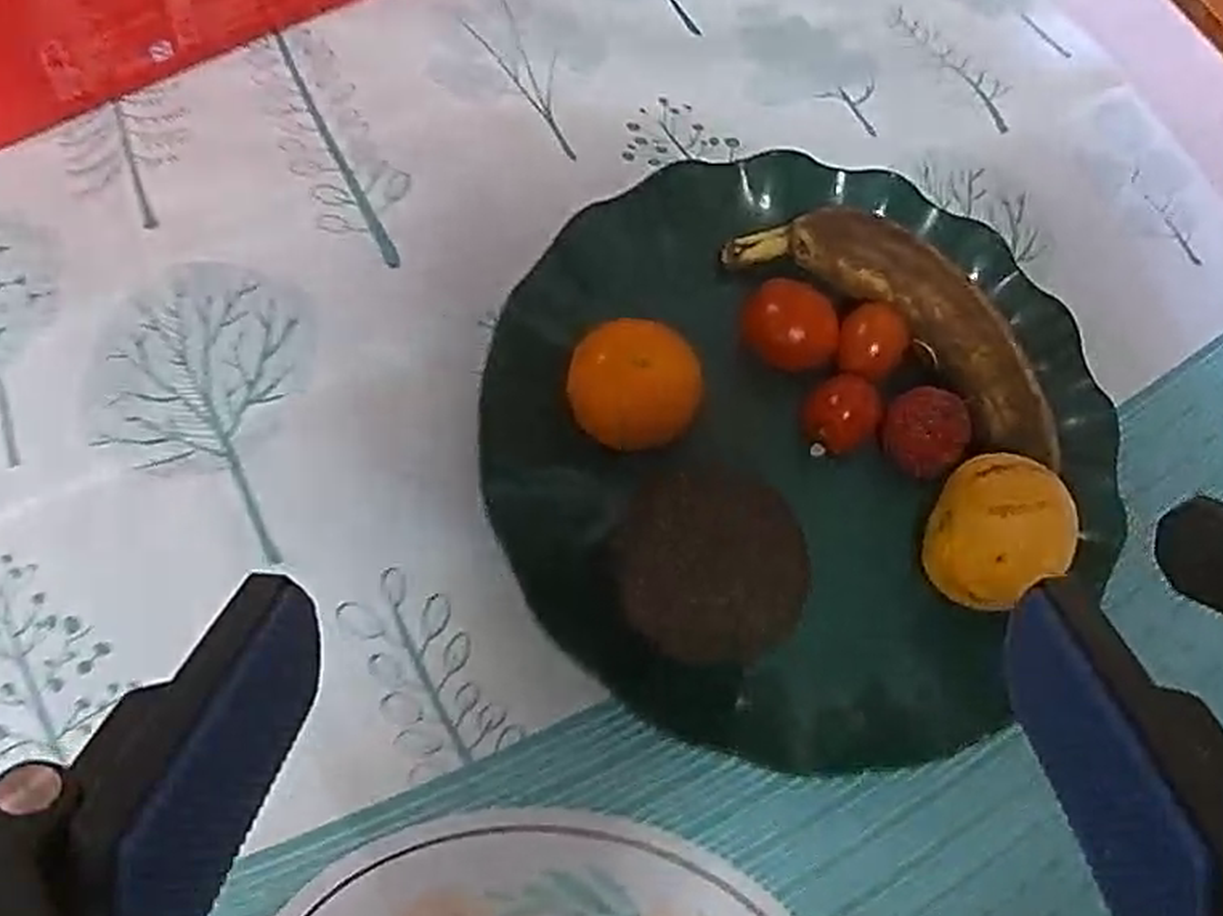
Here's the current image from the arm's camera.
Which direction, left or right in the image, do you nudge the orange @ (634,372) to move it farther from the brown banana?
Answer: left
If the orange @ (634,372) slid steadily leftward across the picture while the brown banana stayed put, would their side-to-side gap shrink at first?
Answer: no
